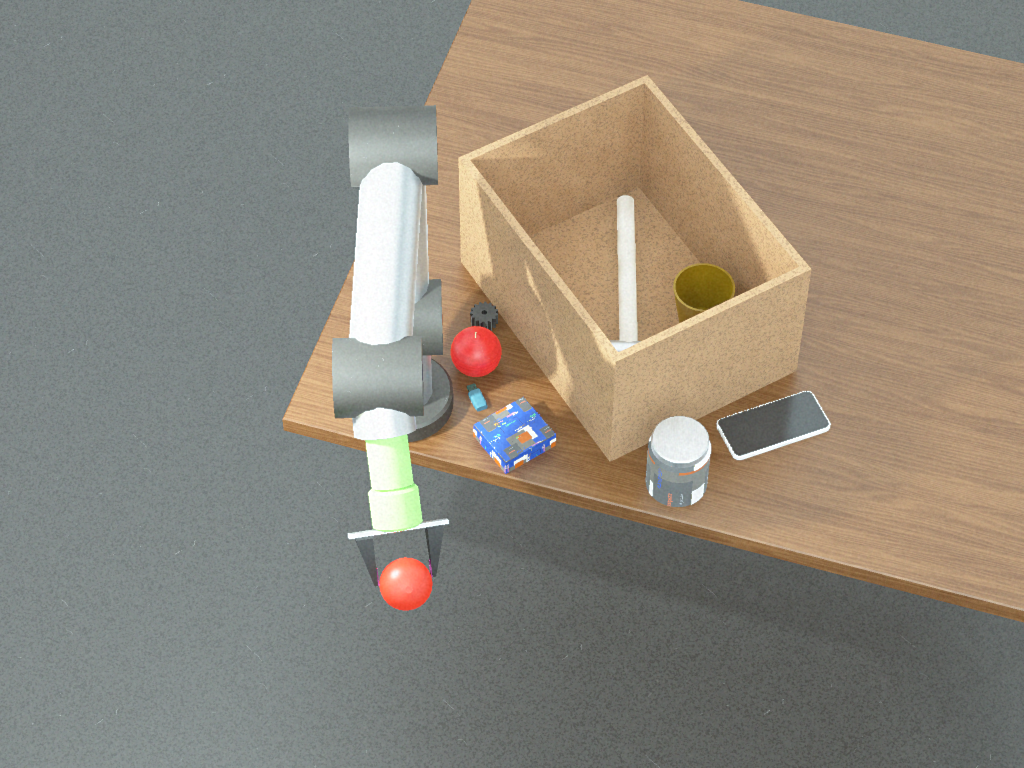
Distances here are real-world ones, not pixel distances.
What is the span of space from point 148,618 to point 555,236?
3.050 ft

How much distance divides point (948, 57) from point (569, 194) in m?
0.660

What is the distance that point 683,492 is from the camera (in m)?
3.438

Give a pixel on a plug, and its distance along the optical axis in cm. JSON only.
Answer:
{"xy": [476, 397], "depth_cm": 356.6}

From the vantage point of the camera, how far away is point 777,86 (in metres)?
3.923

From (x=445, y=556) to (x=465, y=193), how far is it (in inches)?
31.76

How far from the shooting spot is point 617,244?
373.7 centimetres

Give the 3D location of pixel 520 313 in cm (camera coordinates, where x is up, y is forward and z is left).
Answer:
(9.6, 358.7, -1.2)

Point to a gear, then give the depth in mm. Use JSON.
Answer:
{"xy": [484, 315], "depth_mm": 3638}

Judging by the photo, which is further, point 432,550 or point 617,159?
point 617,159

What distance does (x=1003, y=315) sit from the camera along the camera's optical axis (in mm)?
3665

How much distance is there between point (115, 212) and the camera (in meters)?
4.613

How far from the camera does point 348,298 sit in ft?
12.078

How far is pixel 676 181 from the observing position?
144.54 inches

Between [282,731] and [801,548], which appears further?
[282,731]

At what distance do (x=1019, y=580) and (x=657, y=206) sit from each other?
0.768m

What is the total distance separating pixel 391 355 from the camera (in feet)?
10.477

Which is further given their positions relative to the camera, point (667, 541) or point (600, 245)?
point (667, 541)

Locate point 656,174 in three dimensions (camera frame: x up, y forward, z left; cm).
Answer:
(29.6, 372.4, -20.4)
